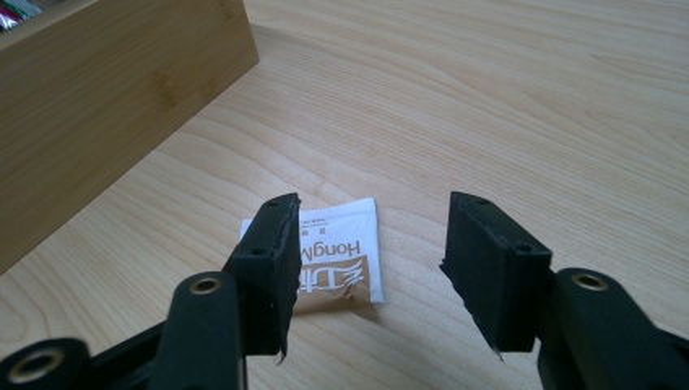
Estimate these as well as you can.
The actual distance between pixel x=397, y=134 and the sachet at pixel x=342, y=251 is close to 8 cm.
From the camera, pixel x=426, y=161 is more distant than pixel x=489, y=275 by 10 cm.
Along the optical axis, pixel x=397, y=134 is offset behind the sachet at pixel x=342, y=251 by 5 cm.
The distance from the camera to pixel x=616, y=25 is 24 cm.
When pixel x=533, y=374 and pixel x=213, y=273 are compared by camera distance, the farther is pixel x=533, y=374.
